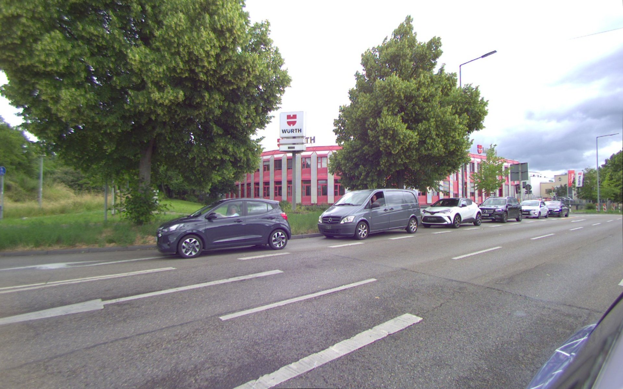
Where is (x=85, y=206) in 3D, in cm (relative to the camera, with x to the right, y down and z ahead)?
(-1742, 118, 2529)

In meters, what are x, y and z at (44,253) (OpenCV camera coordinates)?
(-7.44, 1.71, 9.14)

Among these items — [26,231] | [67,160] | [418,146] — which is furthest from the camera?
[418,146]

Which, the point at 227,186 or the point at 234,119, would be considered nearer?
the point at 234,119

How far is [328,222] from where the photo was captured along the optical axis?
1184 cm

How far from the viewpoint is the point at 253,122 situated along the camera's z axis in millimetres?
11673

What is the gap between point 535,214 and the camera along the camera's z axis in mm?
25381

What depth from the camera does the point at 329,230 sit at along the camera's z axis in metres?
12.0

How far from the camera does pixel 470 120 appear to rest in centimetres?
1898

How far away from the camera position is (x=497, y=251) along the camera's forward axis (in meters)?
8.59

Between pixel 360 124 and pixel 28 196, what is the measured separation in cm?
2433

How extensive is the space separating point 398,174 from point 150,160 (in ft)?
48.3

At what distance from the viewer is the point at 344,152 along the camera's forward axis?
19.3m

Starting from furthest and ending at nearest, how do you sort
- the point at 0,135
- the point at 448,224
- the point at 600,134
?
1. the point at 600,134
2. the point at 0,135
3. the point at 448,224

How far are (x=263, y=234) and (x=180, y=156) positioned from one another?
592cm

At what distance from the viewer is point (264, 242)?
9.11 metres

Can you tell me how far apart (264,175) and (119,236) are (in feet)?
113

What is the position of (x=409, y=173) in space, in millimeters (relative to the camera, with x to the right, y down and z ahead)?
(6414, -1014, 20195)

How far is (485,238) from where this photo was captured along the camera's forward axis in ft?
37.6

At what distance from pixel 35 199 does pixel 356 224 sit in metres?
25.0

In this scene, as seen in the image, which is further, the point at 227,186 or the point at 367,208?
the point at 227,186

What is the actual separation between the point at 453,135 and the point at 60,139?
1712cm

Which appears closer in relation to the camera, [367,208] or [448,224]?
[367,208]
